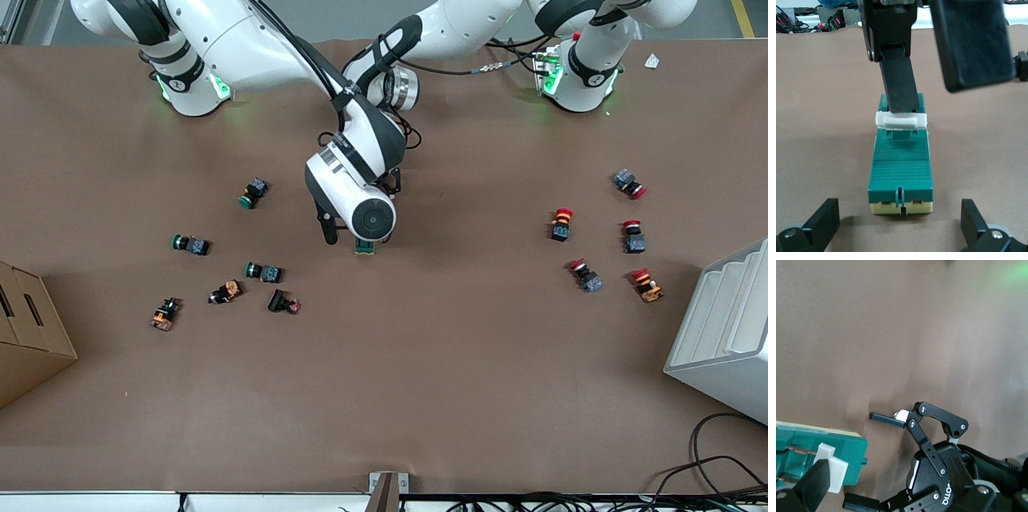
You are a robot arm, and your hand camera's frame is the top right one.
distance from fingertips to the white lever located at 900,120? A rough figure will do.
7 centimetres
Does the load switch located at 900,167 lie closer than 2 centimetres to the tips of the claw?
no
